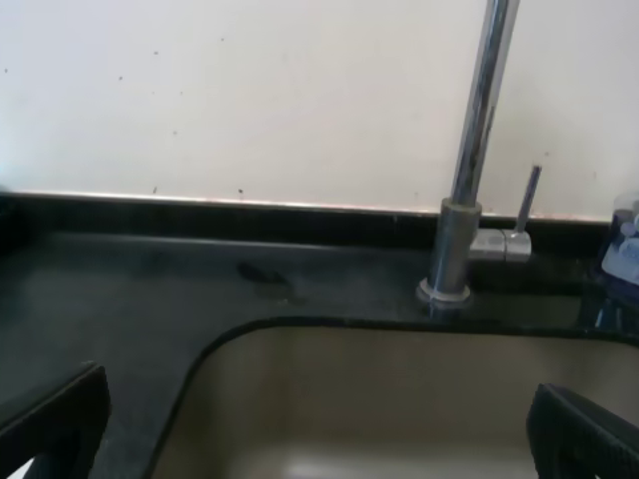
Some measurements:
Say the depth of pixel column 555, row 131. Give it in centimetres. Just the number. 48.1
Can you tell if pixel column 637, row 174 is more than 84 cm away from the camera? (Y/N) N.
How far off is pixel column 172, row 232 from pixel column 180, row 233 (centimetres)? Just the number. 1.0
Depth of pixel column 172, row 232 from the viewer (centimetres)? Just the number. 51.7
